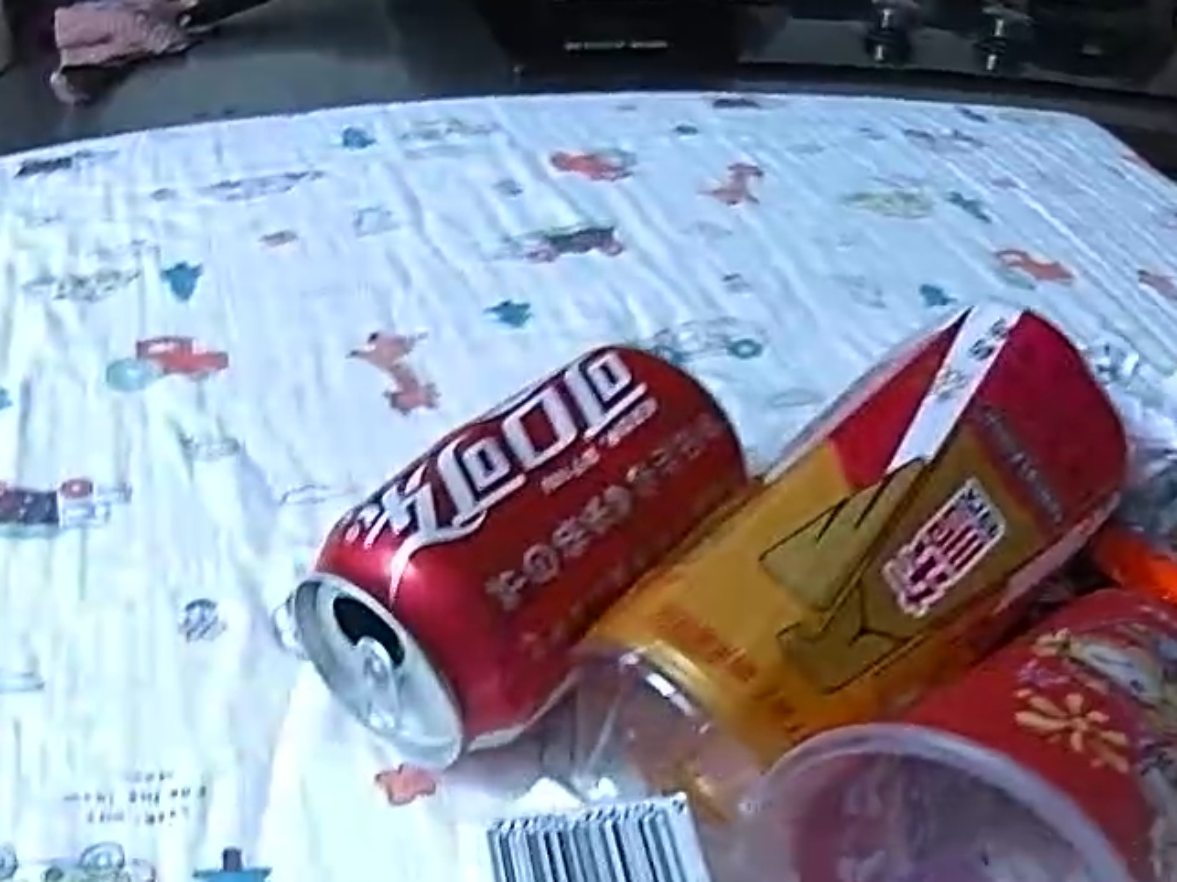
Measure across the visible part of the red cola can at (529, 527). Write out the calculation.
Real size ≈ 11.9 cm
Endpoints: (348, 709), (685, 372)
Size in pixels = √((685 - 348)² + (709 - 372)²) = 477 px
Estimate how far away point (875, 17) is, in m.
0.75
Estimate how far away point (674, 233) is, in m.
0.47
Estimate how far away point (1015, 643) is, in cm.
24.1
